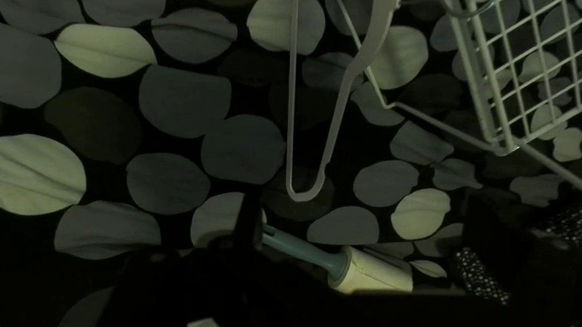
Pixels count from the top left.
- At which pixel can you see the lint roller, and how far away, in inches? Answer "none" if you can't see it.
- [371, 271], 20 in
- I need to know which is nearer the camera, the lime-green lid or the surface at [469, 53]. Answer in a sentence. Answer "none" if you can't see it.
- none
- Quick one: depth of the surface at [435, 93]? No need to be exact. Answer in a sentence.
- That's 20 in.
